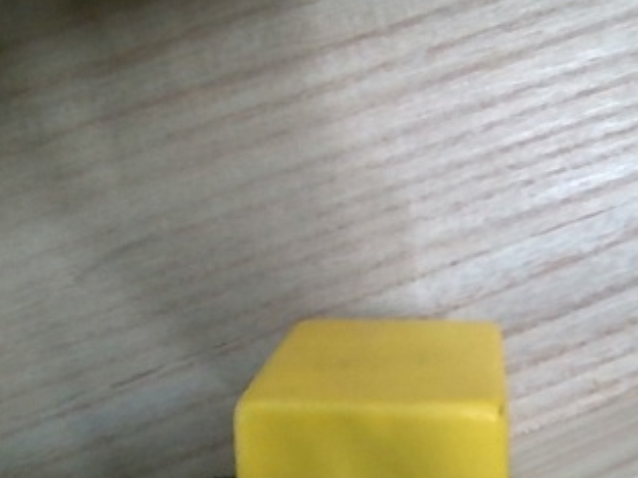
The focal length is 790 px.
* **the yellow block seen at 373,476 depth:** 14 cm.
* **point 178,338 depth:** 21 cm.
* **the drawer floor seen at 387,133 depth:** 20 cm.
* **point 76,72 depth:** 20 cm.
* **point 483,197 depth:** 20 cm.
